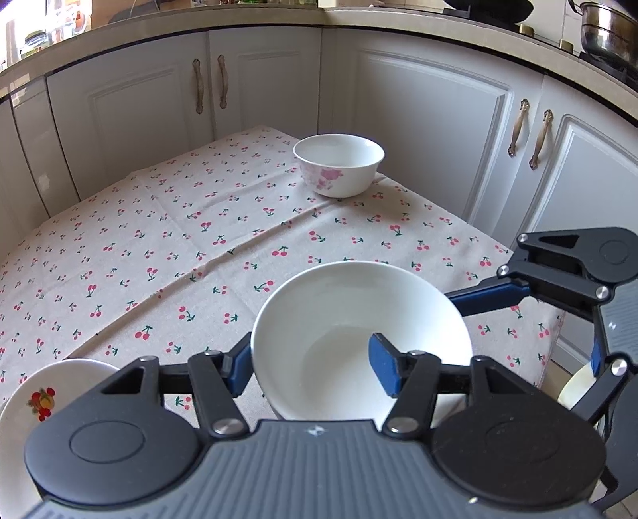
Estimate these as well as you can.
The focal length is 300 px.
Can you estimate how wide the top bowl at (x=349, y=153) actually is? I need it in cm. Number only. 8.8
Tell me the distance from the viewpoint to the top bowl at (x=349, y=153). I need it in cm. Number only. 38.4
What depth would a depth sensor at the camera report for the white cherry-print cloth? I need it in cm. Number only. 27.6
